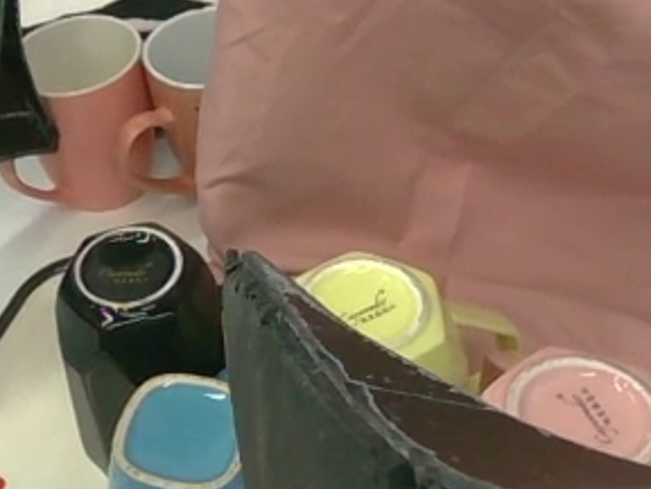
From the lens, the surface at (534, 238) is about 55.3 centimeters away.
From the lens, the surface at (204, 32) is about 58.1 centimeters away.
From the lens, the surface at (328, 105) is about 44.9 centimeters away.
From the lens, the surface at (349, 207) is about 51.3 centimeters away.
From the lens, the surface at (600, 143) is about 49.9 centimeters away.
From the lens, the surface at (484, 429) is about 8.8 centimeters away.
Measured from the camera, the surface at (324, 170) is 48.3 centimeters away.
The estimated distance from the surface at (328, 105) to the surface at (534, 238) is 15.8 centimeters.
